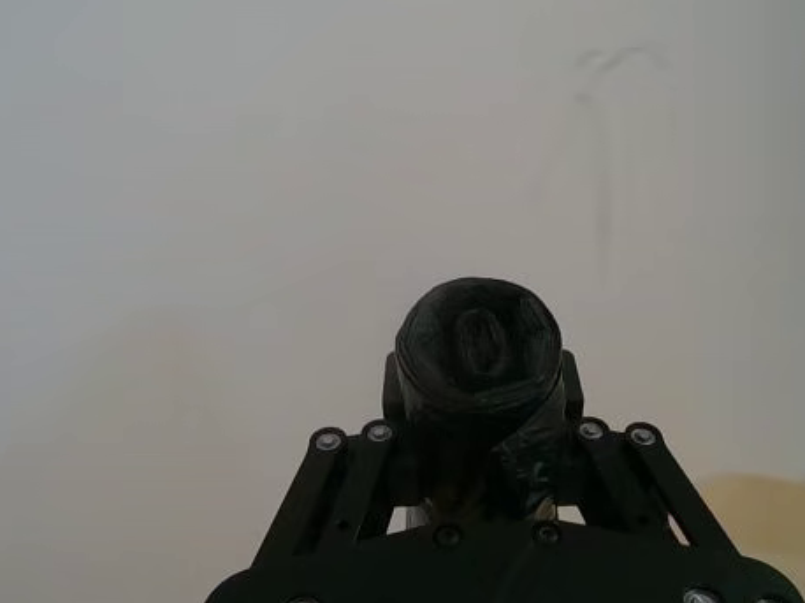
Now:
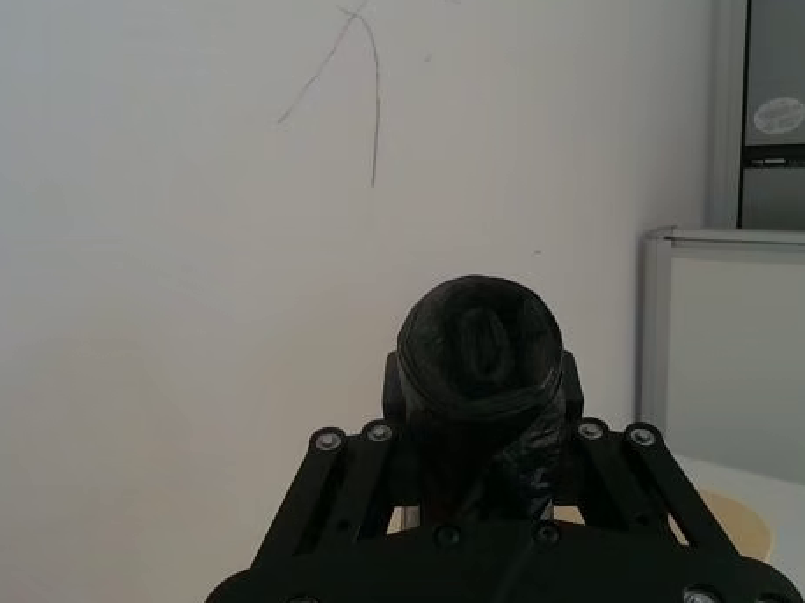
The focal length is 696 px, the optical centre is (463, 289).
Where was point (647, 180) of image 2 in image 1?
out of view
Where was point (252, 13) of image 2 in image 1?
[499, 113]
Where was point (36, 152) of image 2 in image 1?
[357, 248]
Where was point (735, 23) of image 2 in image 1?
out of view
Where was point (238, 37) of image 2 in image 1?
[490, 135]
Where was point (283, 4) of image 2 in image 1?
[523, 100]
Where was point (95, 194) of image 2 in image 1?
[396, 275]
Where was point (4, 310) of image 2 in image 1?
[340, 369]
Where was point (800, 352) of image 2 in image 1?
out of view
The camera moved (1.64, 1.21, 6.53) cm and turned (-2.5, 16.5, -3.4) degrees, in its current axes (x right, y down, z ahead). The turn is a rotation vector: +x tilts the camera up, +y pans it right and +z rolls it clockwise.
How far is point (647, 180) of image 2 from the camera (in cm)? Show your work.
In image 1: out of view, so can't triangulate
Estimated depth ~ 84.4 cm
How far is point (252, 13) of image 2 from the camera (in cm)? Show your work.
In image 1: (499, 113)
Lens distortion: small
With the camera's turn undone = (499, 113) rotated by (2.5, -16.5, 3.4) degrees = (307, 72)
Parallax in y = 72 - 13 = 59 px
Pixels from centre = 72 - 289 = -217 px
Depth = (focal length * move down - pixels from centre * move ahead) / parallax = (696 * 1.21 - (-217) * 6.53) / 59 = (842.16 - (-1417.01)) / 59 = 2259.17 / 59 = 38.3 cm
